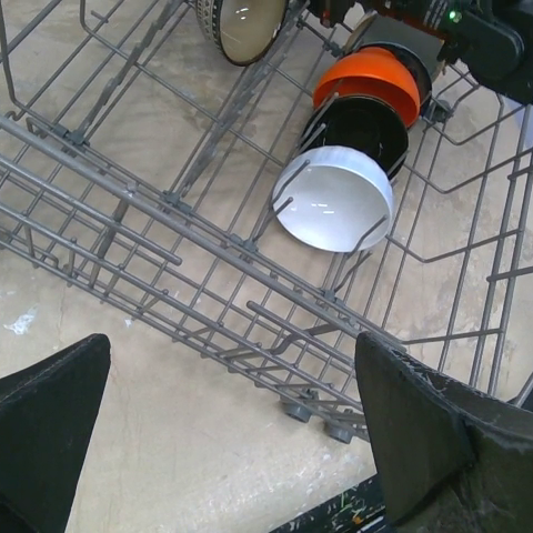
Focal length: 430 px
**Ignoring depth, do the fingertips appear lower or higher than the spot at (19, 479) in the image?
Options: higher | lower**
higher

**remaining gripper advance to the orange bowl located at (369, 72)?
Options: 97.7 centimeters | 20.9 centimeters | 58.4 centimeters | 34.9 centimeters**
34.9 centimeters

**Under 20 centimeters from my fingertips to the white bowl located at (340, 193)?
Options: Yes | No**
No

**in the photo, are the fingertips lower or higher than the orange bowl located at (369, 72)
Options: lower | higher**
lower

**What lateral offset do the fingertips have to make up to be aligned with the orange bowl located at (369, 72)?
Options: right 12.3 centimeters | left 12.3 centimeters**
right 12.3 centimeters

